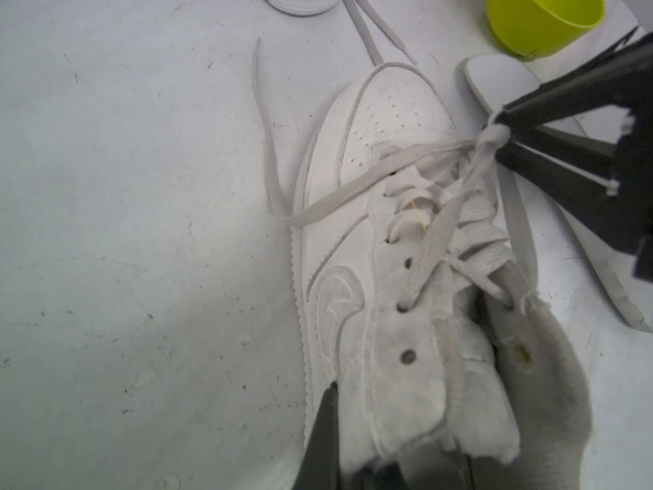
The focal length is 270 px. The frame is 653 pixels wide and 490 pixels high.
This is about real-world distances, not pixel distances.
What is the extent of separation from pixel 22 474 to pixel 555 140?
27.9 cm

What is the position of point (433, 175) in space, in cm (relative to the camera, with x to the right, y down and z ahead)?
(4.4, -2.7, 11.0)

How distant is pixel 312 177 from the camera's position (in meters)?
0.145

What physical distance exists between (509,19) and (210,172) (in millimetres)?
303

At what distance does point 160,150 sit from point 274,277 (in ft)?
0.331

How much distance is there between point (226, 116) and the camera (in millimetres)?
187

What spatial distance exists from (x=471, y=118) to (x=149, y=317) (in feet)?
0.899

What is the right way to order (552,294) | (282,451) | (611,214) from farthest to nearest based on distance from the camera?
(552,294)
(282,451)
(611,214)

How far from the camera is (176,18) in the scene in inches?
7.87

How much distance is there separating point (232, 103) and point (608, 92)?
0.638ft

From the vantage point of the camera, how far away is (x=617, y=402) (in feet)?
0.619

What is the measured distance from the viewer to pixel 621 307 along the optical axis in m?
0.202

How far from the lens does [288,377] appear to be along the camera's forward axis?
15.2cm

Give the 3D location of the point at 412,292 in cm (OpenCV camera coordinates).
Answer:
(2.4, 1.2, 7.4)

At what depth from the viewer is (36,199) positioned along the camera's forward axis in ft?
0.501

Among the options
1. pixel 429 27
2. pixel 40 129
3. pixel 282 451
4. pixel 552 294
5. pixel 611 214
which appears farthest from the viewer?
pixel 429 27

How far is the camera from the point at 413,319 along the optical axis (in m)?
0.072

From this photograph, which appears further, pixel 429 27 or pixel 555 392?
pixel 429 27

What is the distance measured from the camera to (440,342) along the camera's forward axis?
65 millimetres

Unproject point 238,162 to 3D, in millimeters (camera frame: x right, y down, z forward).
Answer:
(-56, -50, 180)

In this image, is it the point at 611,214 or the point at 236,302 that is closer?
the point at 611,214

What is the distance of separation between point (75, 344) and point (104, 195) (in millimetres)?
73

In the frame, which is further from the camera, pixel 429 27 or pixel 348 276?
pixel 429 27
